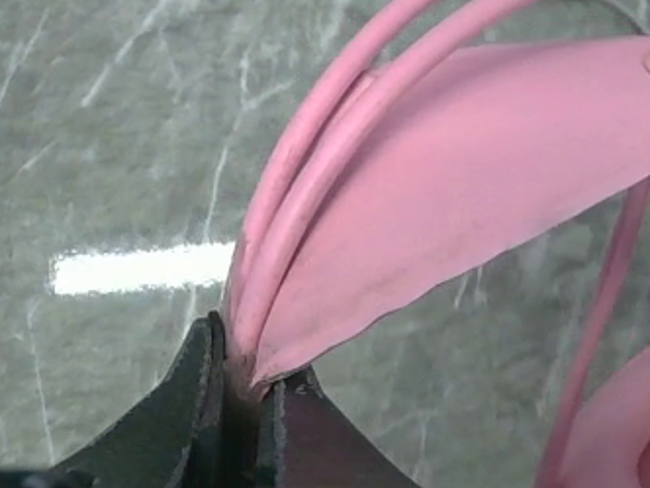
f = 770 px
Input: Need depth of the spot at (77, 128) from the camera. Use centimetres. No need to be exact.
Output: About 39 cm
Input: How far from the camera would you say the pink headband at (488, 177) is in centimetres? No need to be exact.
Output: About 12 cm
Input: The spot at (302, 267) nearer to the lens than the spot at (351, 377)?
Output: Yes
